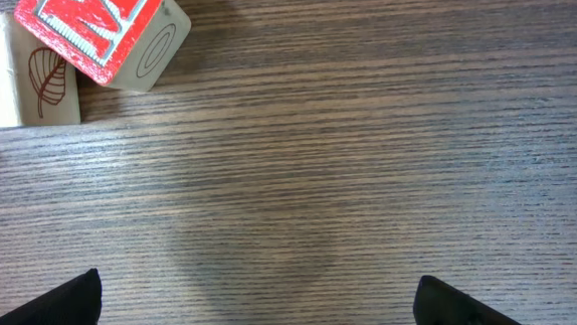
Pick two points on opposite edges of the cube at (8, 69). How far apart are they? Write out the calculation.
Actual size: about 3.0 cm
Edges: (7, 14), (10, 126)
Apparent size = sqrt((10 - 7)^2 + (126 - 14)^2) = 112 px
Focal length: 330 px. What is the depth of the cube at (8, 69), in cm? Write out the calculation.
Distance from the camera = focal length * actual size / apparent size = 330 * 3.0 / 112 = 8.8 cm
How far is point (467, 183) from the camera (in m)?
0.118
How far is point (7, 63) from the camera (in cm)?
8.7
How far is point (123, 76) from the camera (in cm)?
9.1
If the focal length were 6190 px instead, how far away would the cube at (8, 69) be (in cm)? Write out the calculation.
Distance from the camera = focal length * actual size / apparent size = 6190 * 3.0 / 112 = 165.8 cm
